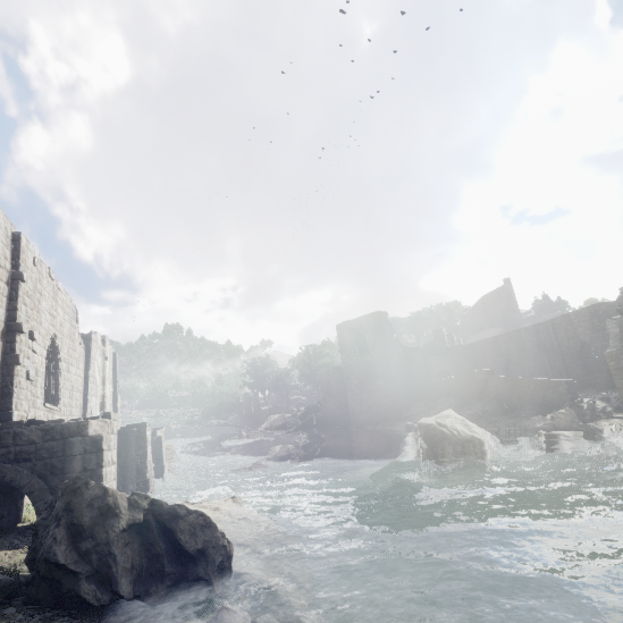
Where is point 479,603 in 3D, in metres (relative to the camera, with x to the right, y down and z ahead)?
(3.66, 6.37, 7.63)

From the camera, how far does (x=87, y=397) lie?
20612 millimetres

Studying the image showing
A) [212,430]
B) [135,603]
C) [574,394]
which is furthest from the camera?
[212,430]

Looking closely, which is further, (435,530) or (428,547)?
(435,530)

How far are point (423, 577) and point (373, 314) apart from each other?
30904 mm

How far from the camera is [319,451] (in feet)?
110

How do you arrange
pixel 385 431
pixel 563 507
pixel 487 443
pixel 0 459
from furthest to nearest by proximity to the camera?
pixel 385 431 > pixel 487 443 > pixel 563 507 > pixel 0 459

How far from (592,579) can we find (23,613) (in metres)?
12.0

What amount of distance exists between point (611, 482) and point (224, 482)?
21171mm

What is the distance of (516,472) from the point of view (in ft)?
61.1

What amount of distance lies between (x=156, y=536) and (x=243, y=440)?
33.4 meters

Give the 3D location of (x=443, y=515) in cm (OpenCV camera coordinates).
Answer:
(540, 841, 1449)

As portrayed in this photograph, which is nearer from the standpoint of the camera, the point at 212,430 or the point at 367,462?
the point at 367,462

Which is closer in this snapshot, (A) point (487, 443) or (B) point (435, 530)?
(B) point (435, 530)

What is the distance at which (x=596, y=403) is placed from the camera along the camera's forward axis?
22139mm

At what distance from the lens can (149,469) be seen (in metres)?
20.6

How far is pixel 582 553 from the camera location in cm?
991

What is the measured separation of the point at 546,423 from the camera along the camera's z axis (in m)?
21.2

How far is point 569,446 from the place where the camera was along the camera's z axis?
1849 centimetres

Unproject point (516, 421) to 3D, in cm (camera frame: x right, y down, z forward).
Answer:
(1427, 773, 2466)

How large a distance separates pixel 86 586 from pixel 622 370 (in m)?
25.0

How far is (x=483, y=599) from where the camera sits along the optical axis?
7.77 m

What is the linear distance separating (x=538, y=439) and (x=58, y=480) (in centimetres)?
2263
